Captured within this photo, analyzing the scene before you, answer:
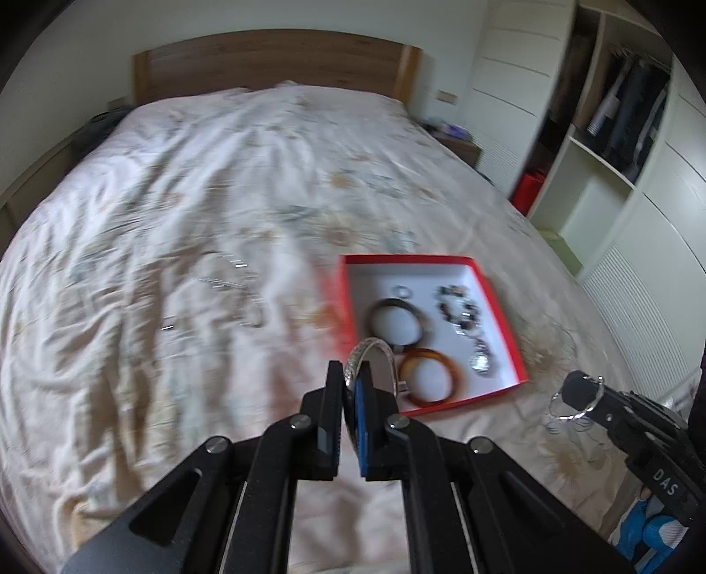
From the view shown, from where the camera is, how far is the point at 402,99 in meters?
1.449

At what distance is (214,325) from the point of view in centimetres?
29.5

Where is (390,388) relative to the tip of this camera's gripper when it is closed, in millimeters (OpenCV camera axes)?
(22, 15, 10)

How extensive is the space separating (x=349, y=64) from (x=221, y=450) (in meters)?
1.889

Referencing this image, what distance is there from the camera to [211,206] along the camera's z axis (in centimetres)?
41.8

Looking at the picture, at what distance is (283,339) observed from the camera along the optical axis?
29.7 centimetres

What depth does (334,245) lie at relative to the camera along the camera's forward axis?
40.4 centimetres

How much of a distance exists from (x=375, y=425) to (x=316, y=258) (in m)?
0.318

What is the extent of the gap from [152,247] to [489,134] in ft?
6.511

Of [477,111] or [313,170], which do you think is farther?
[477,111]

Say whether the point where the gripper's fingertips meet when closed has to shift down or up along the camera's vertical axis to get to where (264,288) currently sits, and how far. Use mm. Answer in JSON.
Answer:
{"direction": "up", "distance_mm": 47}

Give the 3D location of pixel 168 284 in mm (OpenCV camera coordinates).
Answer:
(-249, -18, 313)

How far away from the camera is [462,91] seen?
1492 mm

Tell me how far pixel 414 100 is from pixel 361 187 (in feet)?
5.280

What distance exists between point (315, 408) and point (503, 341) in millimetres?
312

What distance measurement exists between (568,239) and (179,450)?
2.229m

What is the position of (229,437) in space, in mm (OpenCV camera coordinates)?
(-116, 135, 219)

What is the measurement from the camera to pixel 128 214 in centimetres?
38.2

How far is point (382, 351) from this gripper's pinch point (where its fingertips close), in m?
0.025

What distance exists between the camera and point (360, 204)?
49.8 centimetres

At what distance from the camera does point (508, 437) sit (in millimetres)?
247

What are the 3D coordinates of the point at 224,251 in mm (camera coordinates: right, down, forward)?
(-185, -69, 369)

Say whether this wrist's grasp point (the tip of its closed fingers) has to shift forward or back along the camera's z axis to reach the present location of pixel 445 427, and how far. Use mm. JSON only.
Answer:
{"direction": "forward", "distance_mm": 123}

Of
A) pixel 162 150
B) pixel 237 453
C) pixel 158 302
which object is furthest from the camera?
pixel 162 150

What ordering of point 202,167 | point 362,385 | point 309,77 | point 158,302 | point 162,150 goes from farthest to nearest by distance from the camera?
point 309,77
point 162,150
point 202,167
point 158,302
point 362,385

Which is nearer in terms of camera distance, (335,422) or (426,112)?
(335,422)

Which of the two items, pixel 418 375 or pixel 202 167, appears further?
pixel 202 167
